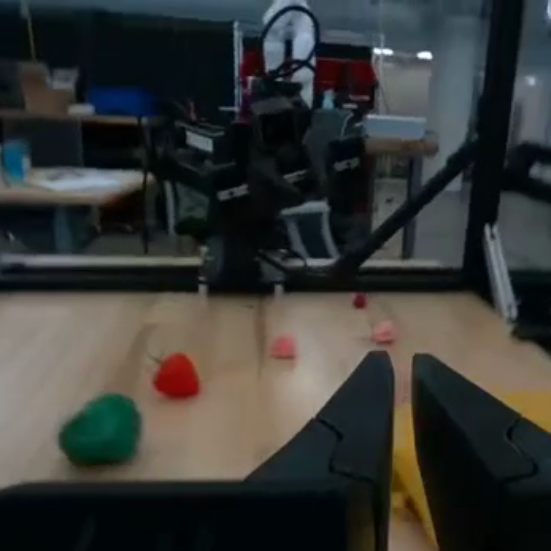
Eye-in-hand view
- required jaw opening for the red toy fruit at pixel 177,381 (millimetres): 36
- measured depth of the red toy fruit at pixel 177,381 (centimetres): 46.6
